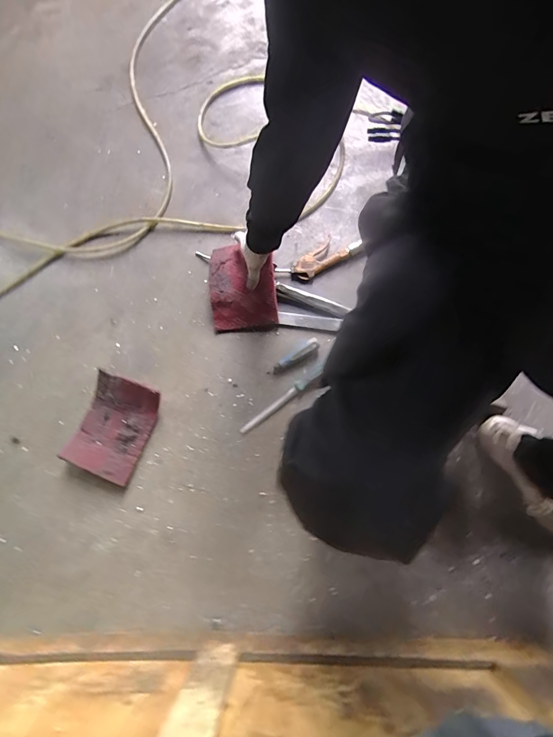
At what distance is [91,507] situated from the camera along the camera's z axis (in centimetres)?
74.8

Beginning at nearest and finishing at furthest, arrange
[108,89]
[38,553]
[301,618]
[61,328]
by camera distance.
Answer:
[301,618] → [38,553] → [61,328] → [108,89]

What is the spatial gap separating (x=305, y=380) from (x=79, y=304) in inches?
22.01

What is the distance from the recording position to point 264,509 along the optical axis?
73.0 cm

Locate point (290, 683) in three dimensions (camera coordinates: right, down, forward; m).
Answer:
(0.021, 0.474, 0.547)

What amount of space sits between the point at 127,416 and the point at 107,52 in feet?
3.432

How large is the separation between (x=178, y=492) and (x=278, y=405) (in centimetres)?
27.1

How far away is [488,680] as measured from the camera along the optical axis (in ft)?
1.791

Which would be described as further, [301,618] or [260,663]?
[301,618]

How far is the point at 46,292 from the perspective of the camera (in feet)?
2.831

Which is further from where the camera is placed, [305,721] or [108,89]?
[108,89]

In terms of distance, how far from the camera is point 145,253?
876mm

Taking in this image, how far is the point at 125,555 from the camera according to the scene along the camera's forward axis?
71.9cm

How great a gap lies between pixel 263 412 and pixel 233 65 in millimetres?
969

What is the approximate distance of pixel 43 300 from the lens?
2.814ft

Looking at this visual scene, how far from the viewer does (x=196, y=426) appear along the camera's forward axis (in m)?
0.770

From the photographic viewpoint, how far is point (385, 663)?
23.47 inches

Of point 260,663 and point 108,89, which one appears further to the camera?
point 108,89

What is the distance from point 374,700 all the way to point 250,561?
0.291 m

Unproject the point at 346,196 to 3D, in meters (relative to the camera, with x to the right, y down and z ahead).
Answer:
(0.169, -0.418, 0.885)

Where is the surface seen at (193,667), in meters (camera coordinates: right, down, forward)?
(-0.131, 0.469, 0.570)

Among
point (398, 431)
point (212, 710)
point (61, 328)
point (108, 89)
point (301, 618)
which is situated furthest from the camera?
point (108, 89)

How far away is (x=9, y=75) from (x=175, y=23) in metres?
0.499
